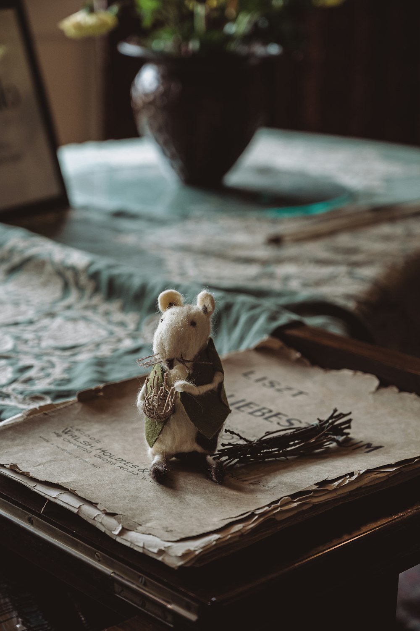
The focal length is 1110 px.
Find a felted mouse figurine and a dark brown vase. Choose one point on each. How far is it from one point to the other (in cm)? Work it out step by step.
Felted mouse figurine: at (184, 387), depth ≈ 76.1 cm
Dark brown vase: at (199, 111), depth ≈ 150.4 cm
Offset in the image plane ≈ 32.6 cm
Depth offset = 150.4 − 76.1 = 74.3 cm
Straight-line distance = √(offset in the image plane² + depth offset²) = √(32.6² + 74.3²) = 81.1 cm
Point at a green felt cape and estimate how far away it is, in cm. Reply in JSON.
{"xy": [199, 404], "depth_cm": 77.0}
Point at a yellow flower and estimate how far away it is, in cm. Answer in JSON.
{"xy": [87, 24], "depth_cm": 145.7}
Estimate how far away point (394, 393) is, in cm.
90.2
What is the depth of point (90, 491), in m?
0.757
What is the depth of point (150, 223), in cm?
144.9
